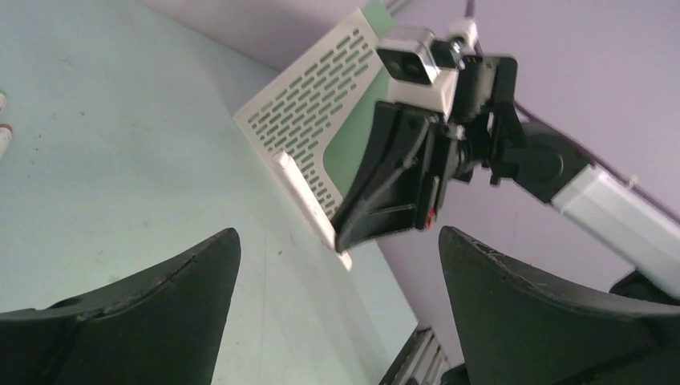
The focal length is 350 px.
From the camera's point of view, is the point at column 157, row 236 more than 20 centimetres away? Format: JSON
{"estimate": true}
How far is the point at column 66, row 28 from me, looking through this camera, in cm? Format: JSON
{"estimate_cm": 39.9}
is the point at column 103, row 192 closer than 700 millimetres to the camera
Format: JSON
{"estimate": true}
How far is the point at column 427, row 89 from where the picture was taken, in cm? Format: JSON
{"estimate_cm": 27.2}
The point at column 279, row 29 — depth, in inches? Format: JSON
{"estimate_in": 29.8}
